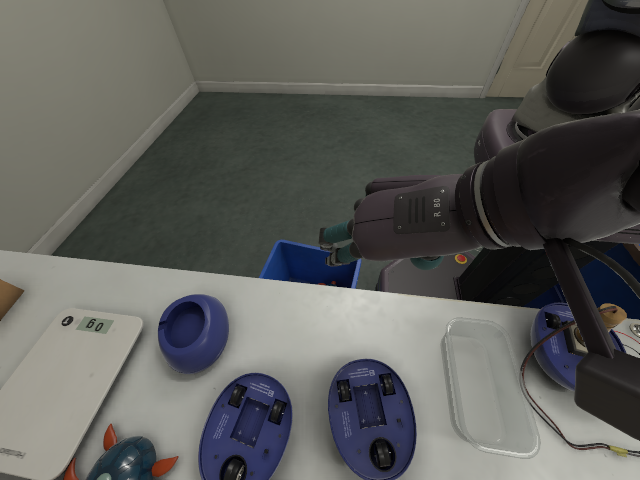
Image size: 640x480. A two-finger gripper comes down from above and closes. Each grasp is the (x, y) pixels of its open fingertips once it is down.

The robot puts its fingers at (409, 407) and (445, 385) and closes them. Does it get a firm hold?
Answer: No

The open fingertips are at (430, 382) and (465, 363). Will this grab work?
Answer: Yes

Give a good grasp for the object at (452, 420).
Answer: [[437, 382], [460, 384]]

